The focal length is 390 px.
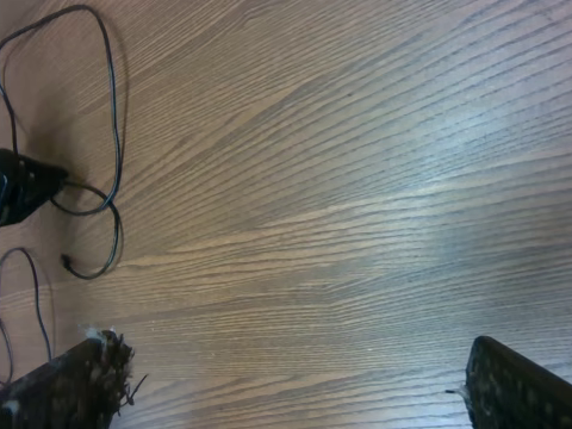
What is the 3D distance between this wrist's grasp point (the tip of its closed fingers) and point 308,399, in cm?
35.5

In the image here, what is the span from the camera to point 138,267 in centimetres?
50.9

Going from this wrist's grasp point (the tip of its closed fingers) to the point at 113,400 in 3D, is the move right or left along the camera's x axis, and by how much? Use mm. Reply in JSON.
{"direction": "left", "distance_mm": 42}

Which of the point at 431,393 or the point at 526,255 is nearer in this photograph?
the point at 526,255

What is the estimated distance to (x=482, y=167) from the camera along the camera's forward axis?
30.3 centimetres

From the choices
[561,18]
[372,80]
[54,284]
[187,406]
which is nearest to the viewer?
[561,18]

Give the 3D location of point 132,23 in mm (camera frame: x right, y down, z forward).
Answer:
(-181, -227, 463)

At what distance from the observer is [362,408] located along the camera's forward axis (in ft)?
1.246

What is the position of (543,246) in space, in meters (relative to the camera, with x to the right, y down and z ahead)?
(0.200, 0.024, 0.288)

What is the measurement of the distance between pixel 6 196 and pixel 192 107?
0.768ft

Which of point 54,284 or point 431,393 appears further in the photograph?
point 54,284

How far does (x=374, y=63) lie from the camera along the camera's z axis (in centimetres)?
33.4

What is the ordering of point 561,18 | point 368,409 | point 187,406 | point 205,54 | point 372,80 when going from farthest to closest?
point 187,406
point 205,54
point 368,409
point 372,80
point 561,18

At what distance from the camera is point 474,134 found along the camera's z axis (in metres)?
0.303

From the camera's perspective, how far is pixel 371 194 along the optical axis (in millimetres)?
350

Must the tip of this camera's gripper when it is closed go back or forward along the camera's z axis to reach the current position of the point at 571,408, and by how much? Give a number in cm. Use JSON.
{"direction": "back", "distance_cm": 3.6}

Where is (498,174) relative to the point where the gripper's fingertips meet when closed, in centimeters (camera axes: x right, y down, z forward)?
(16.5, -6.6, 20.3)

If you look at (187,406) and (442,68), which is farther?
(187,406)

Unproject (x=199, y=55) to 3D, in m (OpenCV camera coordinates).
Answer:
(-0.093, -0.173, 0.422)

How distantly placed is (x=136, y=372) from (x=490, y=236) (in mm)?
480

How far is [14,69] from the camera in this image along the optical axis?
0.588 m

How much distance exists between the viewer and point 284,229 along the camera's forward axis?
15.66 inches

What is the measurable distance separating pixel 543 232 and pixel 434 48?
0.170m

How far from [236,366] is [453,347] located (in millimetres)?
243

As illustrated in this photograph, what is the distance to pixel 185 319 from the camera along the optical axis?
481 mm

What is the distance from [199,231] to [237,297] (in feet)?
0.287

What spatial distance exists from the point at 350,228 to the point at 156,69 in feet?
0.963
